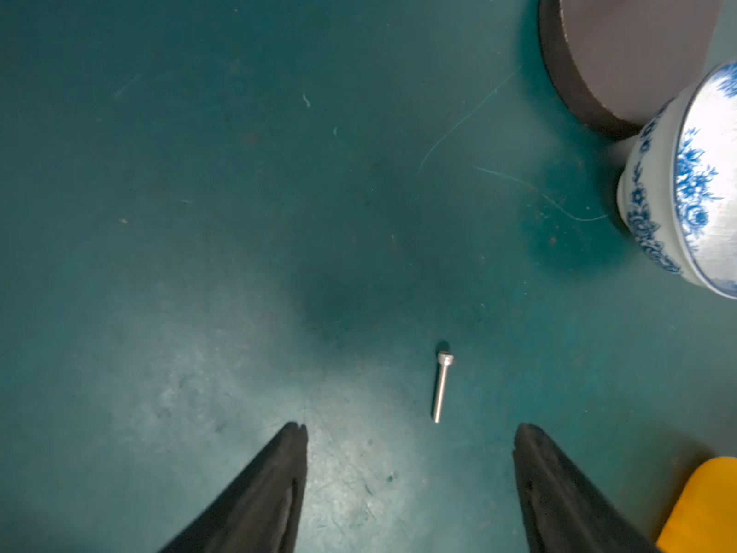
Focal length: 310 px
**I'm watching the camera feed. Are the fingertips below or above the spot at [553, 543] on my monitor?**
above

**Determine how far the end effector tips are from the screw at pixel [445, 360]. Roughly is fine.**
7 cm

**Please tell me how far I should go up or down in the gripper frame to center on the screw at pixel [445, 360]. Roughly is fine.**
down 3 cm

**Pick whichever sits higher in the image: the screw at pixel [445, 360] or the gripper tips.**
the screw at pixel [445, 360]

